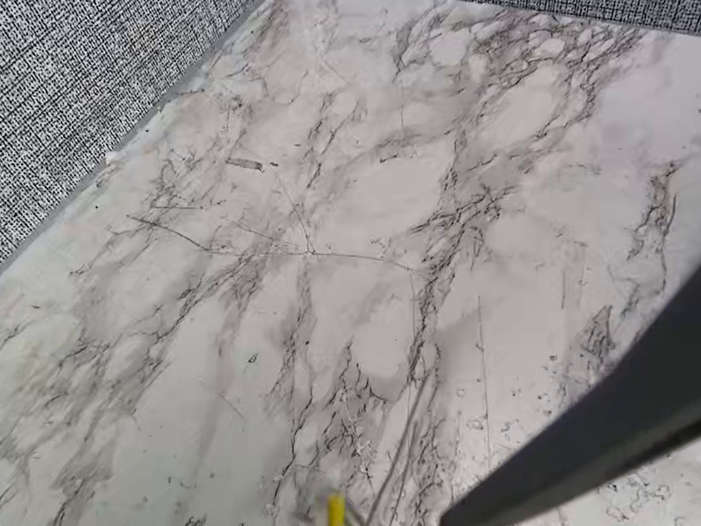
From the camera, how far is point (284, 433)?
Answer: 372 millimeters
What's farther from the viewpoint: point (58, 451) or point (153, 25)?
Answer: point (153, 25)
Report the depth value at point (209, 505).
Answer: 349 millimeters
